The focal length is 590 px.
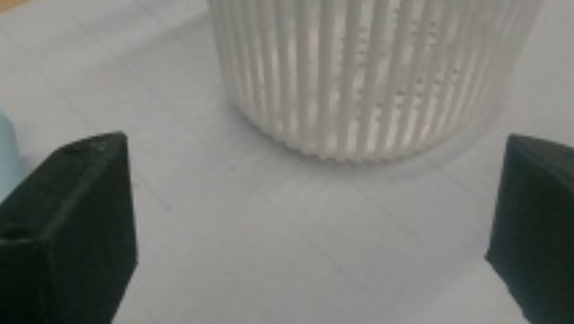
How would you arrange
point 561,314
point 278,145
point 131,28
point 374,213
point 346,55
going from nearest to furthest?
point 561,314 → point 346,55 → point 374,213 → point 278,145 → point 131,28

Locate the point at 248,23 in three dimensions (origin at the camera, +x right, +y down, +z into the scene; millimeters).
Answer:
(-12, -44, 194)

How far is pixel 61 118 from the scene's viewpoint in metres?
0.246

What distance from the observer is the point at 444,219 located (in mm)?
214

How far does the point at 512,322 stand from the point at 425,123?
0.074m

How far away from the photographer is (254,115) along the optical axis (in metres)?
0.229

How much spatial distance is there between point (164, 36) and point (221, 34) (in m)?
0.078

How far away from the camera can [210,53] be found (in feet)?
0.898

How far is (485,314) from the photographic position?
190 millimetres

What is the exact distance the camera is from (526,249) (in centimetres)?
9.9

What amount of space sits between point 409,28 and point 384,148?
2.23 inches

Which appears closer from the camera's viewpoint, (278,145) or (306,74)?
(306,74)

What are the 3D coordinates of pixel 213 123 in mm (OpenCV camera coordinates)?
(-30, -15, 245)

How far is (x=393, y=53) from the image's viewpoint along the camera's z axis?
18.5 cm

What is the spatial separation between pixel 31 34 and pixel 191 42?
0.077 m

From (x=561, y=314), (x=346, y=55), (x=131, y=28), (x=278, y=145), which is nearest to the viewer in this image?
(x=561, y=314)

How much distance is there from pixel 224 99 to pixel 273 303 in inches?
3.88

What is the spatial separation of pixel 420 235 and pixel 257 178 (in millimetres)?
64

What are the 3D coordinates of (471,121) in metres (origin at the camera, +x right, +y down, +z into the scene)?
(0.074, -0.016, 0.240)

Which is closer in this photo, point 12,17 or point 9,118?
point 9,118

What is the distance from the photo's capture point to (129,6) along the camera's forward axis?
0.295 m

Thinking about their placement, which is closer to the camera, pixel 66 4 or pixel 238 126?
pixel 238 126

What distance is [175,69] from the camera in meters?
0.266
